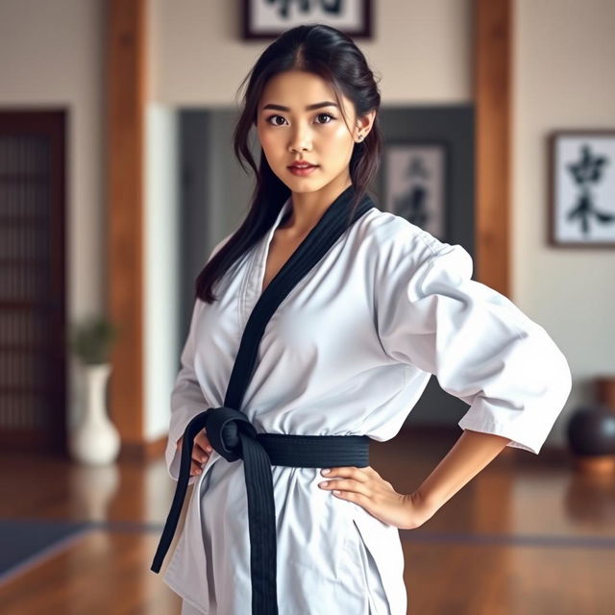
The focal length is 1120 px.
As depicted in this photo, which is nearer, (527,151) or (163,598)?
(163,598)

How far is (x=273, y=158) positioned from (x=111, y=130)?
5.22 metres

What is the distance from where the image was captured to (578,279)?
646 centimetres

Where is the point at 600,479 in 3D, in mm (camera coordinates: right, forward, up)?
(1580, 6059, -926)

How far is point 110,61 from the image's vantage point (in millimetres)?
6605

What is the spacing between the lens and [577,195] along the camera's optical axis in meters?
6.45

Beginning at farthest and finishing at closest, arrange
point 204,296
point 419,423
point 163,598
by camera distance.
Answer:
point 419,423 → point 163,598 → point 204,296

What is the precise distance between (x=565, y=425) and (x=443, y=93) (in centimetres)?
204

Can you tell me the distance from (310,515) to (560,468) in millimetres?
5047

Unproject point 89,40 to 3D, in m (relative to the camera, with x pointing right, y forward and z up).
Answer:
(-1.30, 6.69, 1.59)

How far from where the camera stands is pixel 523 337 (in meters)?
1.41

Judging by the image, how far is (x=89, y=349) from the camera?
21.2 feet

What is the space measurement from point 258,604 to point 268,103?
0.69 m

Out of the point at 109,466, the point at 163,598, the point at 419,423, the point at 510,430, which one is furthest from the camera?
the point at 419,423

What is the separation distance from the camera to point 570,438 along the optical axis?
622cm

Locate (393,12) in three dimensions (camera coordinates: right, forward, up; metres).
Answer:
(0.49, 6.43, 1.69)

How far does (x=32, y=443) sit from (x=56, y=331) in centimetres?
71

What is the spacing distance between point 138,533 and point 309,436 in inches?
132

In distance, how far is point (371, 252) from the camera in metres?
1.50

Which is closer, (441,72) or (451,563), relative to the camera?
(451,563)

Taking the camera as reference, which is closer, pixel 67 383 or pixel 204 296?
pixel 204 296

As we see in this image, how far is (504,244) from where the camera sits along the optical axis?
6402 millimetres

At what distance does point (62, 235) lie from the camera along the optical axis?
6.84 m
